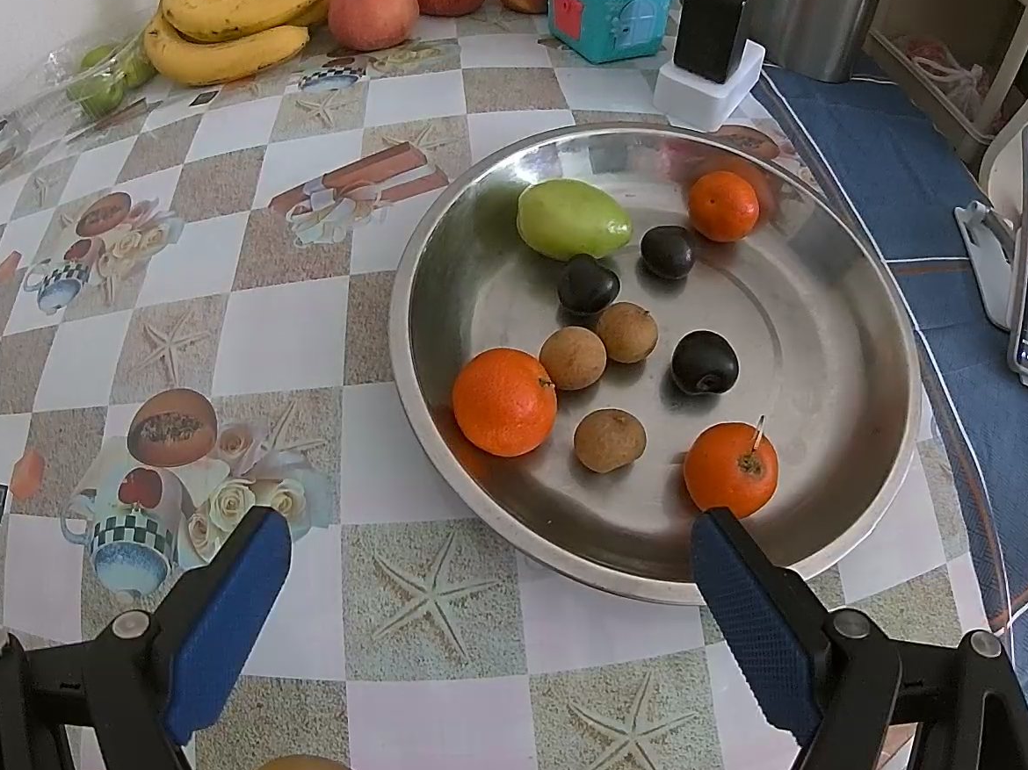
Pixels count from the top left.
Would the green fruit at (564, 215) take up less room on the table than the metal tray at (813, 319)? Yes
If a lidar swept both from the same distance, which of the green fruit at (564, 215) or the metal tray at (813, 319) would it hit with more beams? The metal tray
